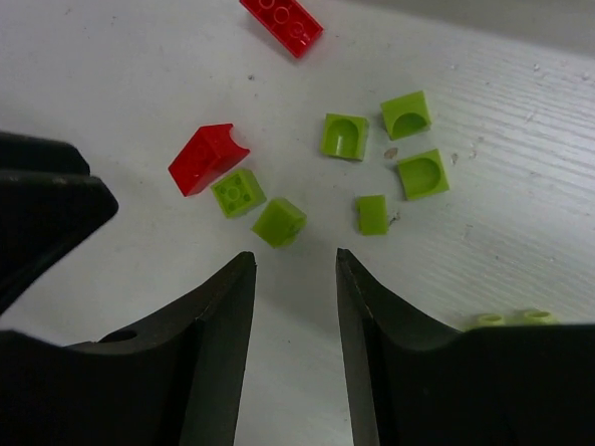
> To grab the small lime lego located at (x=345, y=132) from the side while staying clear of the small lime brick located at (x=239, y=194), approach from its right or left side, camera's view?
Right
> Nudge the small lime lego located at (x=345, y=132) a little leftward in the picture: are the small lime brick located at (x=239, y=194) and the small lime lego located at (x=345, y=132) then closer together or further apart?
Closer together
